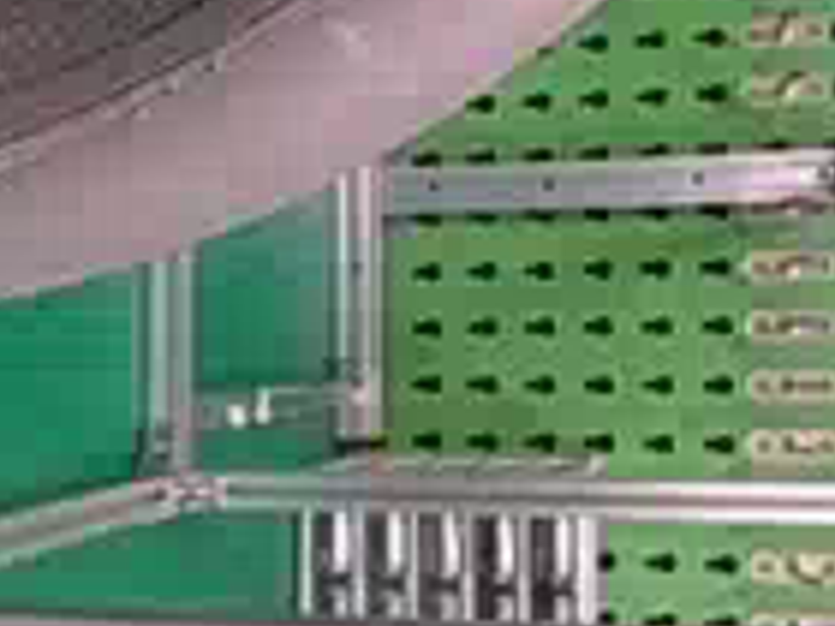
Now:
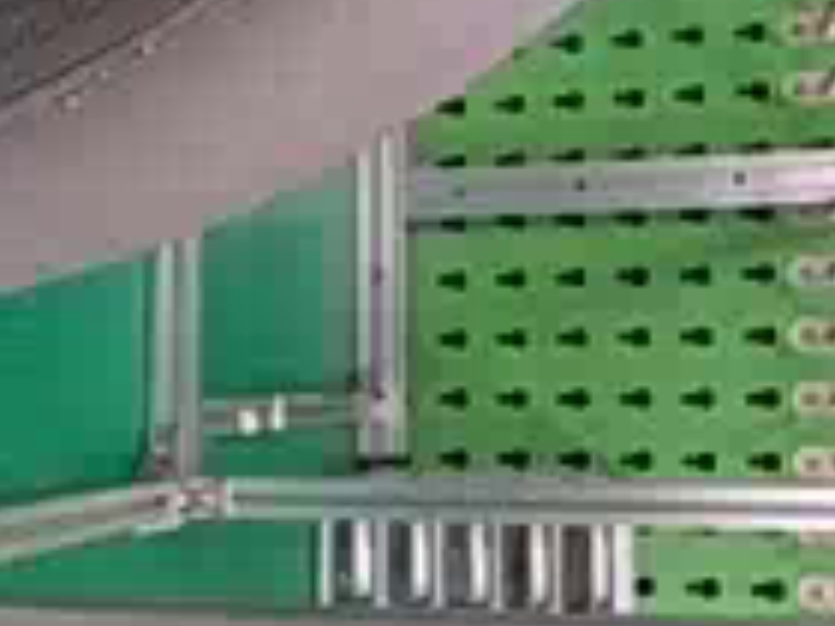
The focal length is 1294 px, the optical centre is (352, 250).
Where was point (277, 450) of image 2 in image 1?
[263, 437]
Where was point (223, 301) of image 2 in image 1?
[212, 303]
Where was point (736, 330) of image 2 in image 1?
[694, 321]
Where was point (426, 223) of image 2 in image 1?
[402, 218]
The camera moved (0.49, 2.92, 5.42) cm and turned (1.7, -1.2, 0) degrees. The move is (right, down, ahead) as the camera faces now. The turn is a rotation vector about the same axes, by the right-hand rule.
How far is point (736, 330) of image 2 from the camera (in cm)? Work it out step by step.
In image 1: (694, 321)
Lens distortion: small
Without the rotation = (694, 321) rotated by (-1.7, 1.2, 0) degrees = (724, 360)
Disparity in y = 360 - 330 = 30 px
Pixels from centre = 360 - 250 = 110 px
Depth = (focal length * move down - pixels from centre * move ahead) / disparity = (1294 * 2.92 - 110 * 5.42) / 30 = (3778.48 - 596.2) / 30 = 3182.28 / 30 = 106.1 cm
